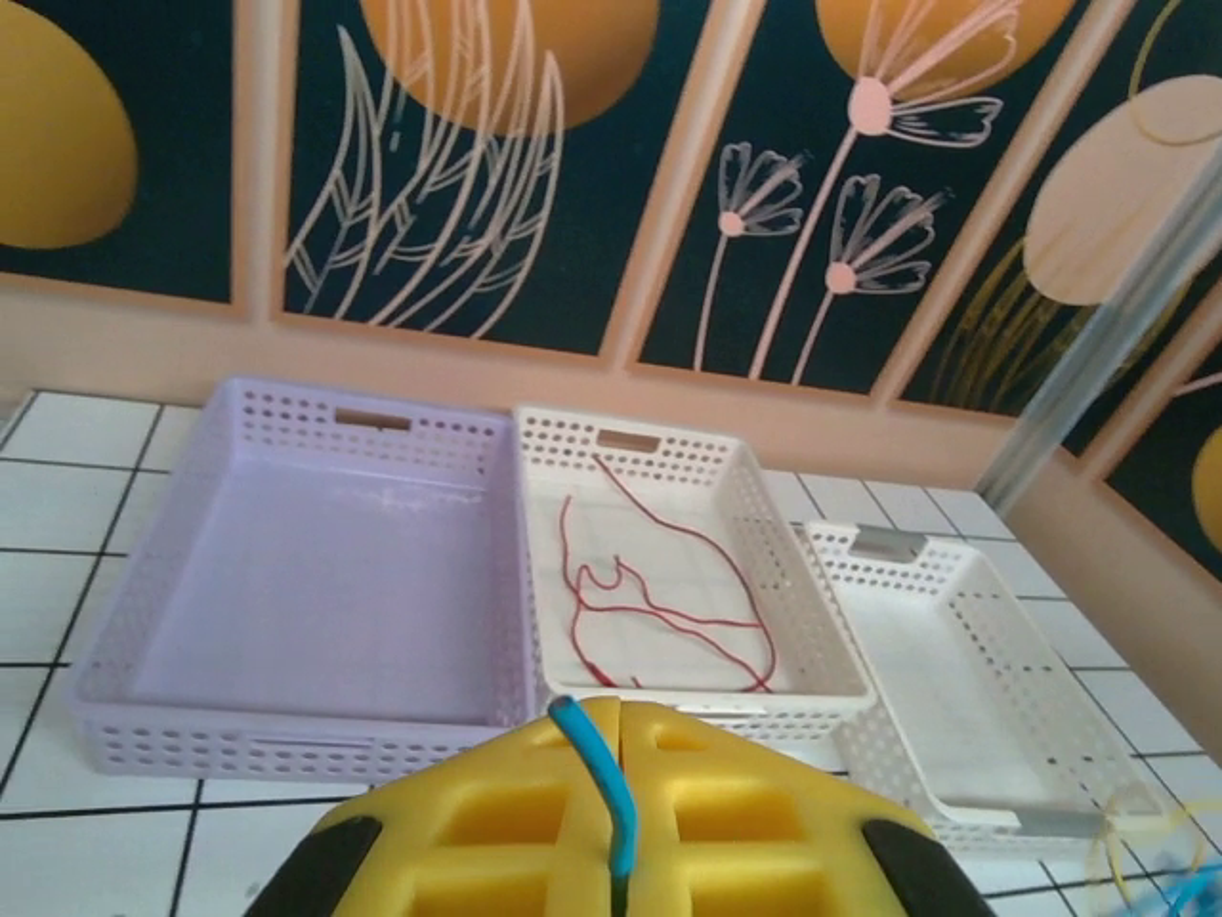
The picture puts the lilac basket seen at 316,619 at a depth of 56.2 cm.
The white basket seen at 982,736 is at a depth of 66.5 cm.
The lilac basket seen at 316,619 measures 25.3 cm across.
